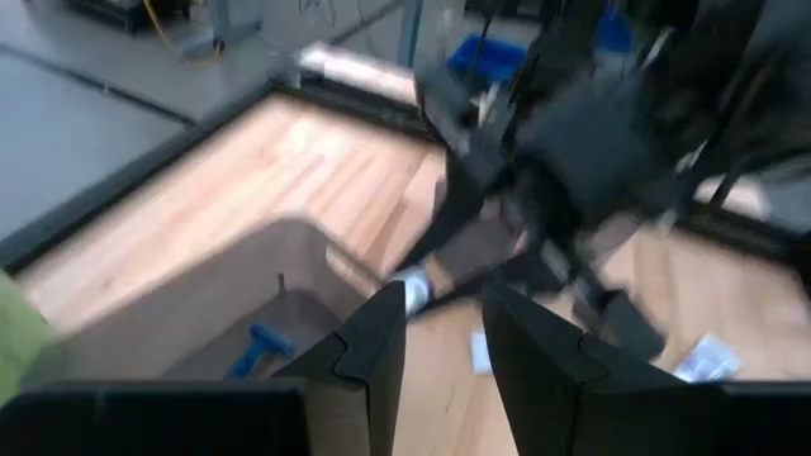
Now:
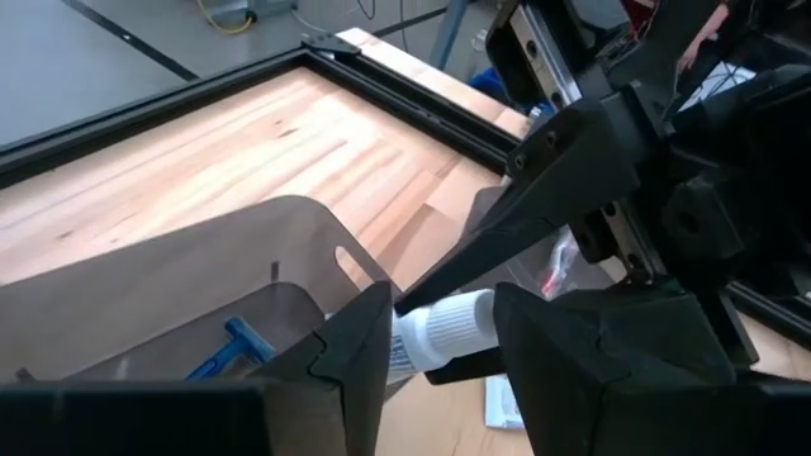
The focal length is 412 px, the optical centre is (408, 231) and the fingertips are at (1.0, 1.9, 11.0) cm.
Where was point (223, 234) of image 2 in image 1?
[232, 262]
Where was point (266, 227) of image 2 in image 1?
[266, 248]
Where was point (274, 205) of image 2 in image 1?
[268, 231]
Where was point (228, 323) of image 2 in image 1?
[251, 329]
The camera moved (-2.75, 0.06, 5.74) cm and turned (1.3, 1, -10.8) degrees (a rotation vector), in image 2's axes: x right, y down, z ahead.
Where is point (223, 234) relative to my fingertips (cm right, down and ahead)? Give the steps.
In image 1: (232, 262)
Lens distortion: small
Corrected for the turn = (232, 262) rotated by (-1.3, -1, 10.8) degrees = (220, 237)
Parallax in x = 220 - 223 = -3 px, too small to triangulate
Estimated depth ≈ 24.5 cm
Right of the camera = (x - centre x) * depth / focal length = (223 - 408) * 24.5 / 412 = -11.0 cm
Down from the camera = (y - centre y) * depth / focal length = (234 - 231) * 24.5 / 412 = 0.2 cm
From the fingertips = (right, down, depth) - fingertips = (-11.0, 0.2, 24.5) - (1.0, 1.9, 11.0) = (-12.0, -1.7, 13.5) cm
Between the fingers? no
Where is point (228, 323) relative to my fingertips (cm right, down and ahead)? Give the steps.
In image 1: (251, 329)
Lens distortion: small
Corrected for the turn = (251, 329) rotated by (-1.3, -1, 10.8) degrees = (225, 307)
Parallax in y = 307 - 323 = -16 px
Pixels from centre = 307 - 231 = 76 px
Depth = (focal length * move down - pixels from centre * move ahead) / parallax = (412 * 0.06 - 76 * 5.74) / (-16) = (24.72 - 436.24) / (-16) = -411.52 / (-16) = 25.7 cm
Right of the camera = (x - centre x) * depth / focal length = (228 - 408) * 25.7 / 412 = -11.2 cm
Down from the camera = (y - centre y) * depth / focal length = (323 - 231) * 25.7 / 412 = 5.7 cm
From the fingertips = (right, down, depth) - fingertips = (-11.2, 5.7, 25.7) - (1.0, 1.9, 11.0) = (-12.2, 3.8, 14.7) cm
Between the fingers? no
